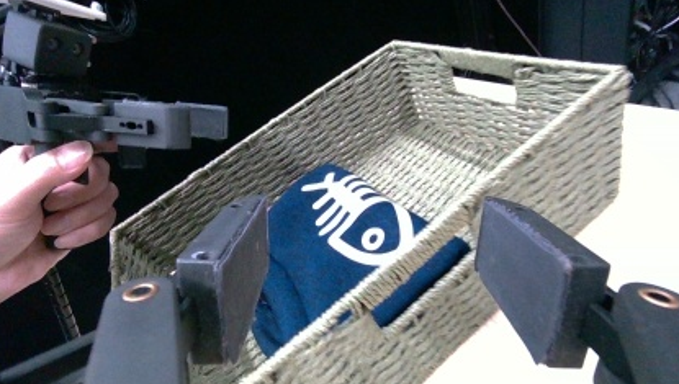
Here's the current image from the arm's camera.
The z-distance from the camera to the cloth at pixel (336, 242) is 31.2cm.
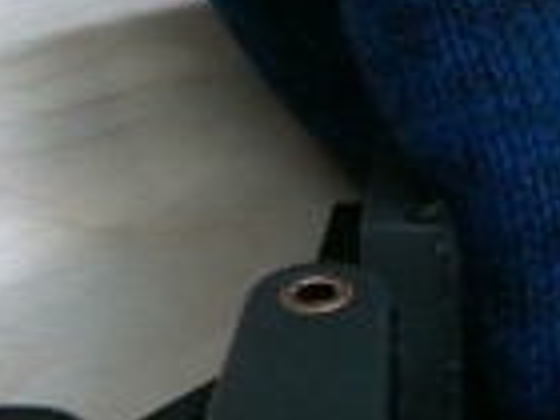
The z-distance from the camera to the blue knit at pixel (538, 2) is 7.2cm.
